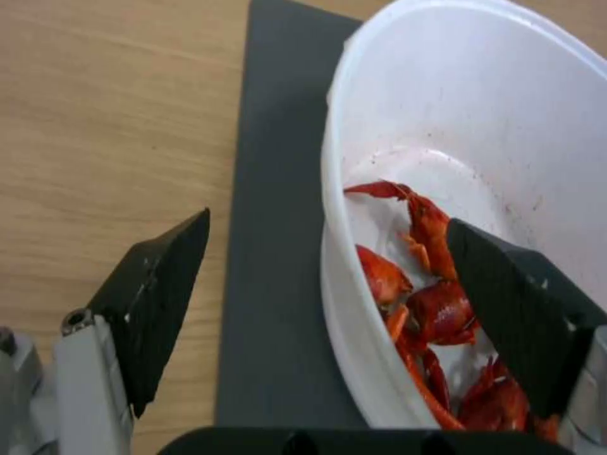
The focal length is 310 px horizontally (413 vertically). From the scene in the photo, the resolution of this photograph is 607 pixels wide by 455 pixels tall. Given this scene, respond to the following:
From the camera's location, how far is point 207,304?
191mm

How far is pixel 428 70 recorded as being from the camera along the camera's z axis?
21.5cm

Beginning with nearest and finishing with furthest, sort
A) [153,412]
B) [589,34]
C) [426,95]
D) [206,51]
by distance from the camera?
[153,412]
[426,95]
[206,51]
[589,34]

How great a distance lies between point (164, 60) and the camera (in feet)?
0.83

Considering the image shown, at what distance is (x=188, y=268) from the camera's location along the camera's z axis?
4.38 inches

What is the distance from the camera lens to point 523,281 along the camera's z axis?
0.09 metres

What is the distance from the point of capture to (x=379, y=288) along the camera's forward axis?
0.599 feet

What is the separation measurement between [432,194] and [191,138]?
189 millimetres

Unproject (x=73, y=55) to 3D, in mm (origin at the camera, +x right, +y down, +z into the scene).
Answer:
(-179, -101, 236)

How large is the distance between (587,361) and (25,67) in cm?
33.0

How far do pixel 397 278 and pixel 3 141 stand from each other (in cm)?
26.4

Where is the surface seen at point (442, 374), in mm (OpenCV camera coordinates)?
(82, 64, 179)

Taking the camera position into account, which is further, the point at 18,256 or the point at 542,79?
the point at 542,79

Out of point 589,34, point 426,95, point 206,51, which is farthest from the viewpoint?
point 589,34

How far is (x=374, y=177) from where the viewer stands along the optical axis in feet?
0.77

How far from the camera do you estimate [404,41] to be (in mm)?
193

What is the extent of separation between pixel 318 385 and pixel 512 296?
12.3cm

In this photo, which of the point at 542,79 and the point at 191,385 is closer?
the point at 191,385

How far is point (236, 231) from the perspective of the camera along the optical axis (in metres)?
0.21

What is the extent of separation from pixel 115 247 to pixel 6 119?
106mm

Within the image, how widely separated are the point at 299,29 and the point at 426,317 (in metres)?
0.24

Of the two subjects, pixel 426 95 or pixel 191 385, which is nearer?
pixel 191 385

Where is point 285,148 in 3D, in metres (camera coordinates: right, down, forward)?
(-0.014, -0.048, 0.245)
